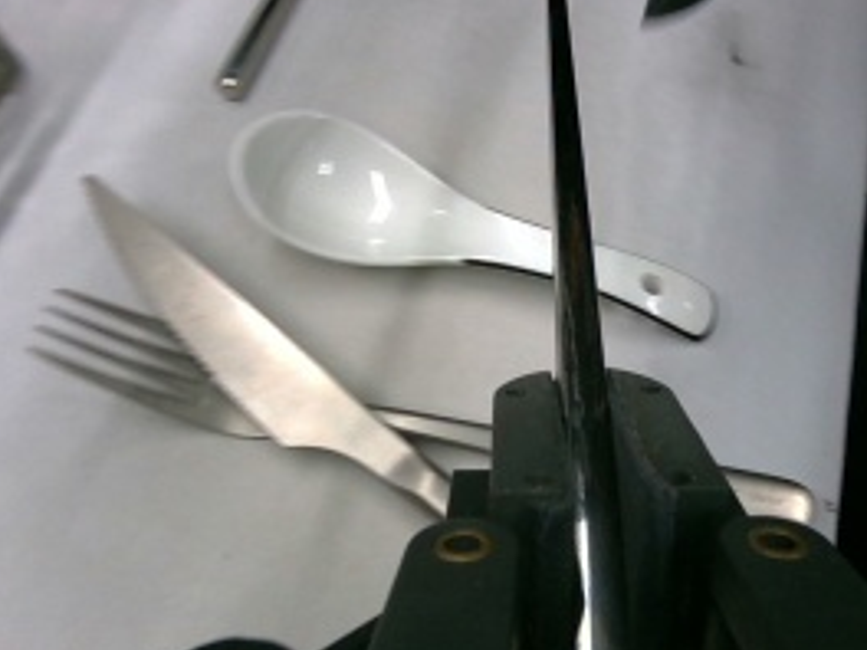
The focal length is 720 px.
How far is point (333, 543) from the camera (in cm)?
17.4
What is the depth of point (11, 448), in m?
0.181
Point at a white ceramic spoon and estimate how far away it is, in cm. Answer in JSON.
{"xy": [336, 192], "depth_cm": 19.5}
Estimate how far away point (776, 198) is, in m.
0.213
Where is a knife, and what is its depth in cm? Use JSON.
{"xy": [300, 405], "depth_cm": 17.7}
